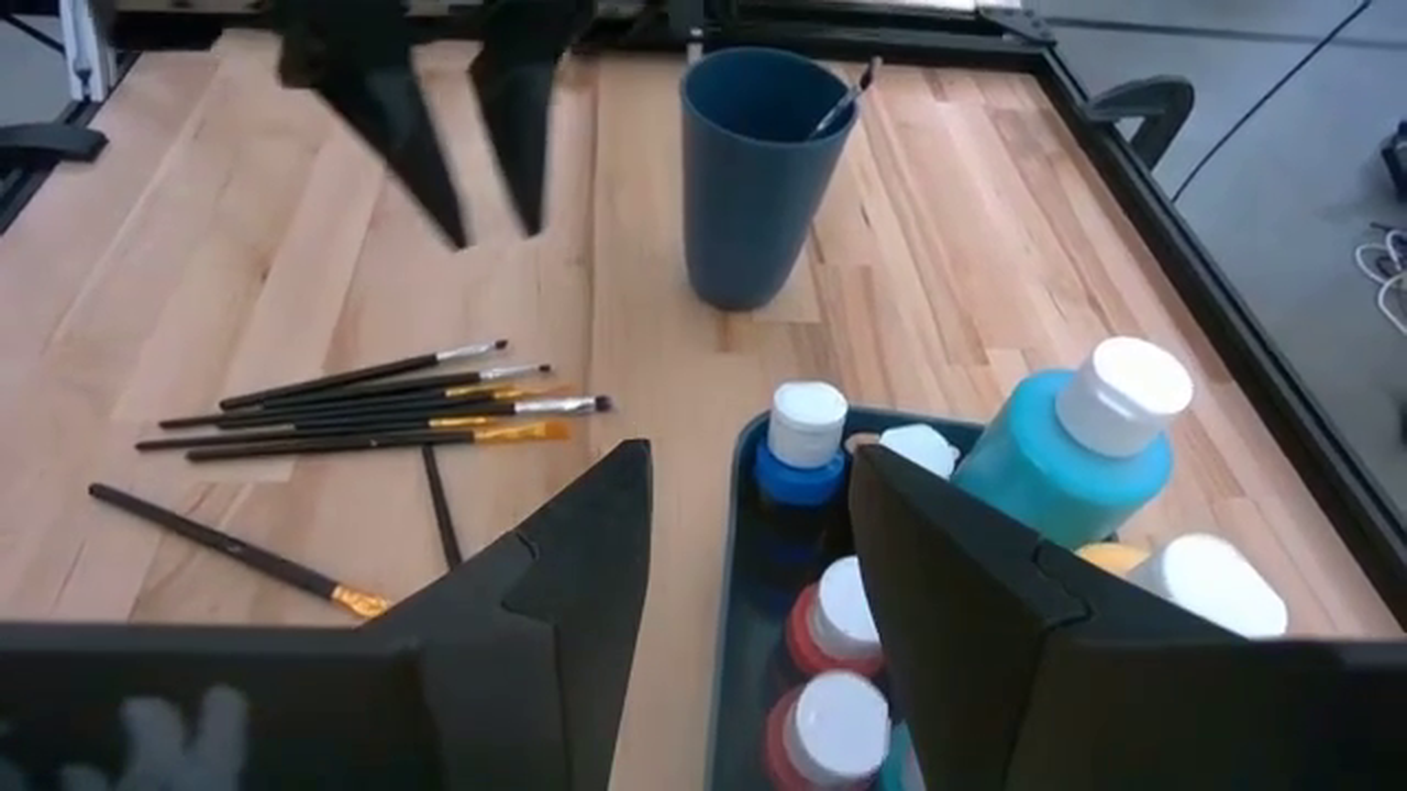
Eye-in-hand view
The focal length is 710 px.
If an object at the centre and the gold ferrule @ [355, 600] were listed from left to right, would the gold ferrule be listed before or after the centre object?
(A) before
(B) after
A
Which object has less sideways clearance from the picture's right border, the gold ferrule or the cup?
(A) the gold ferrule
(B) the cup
B
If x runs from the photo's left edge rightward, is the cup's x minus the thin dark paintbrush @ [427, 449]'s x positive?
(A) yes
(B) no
A
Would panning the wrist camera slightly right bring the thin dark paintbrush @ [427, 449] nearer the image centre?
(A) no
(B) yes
A
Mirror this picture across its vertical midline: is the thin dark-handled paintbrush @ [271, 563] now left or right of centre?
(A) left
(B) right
B
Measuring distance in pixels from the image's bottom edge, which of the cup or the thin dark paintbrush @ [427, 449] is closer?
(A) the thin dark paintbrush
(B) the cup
A
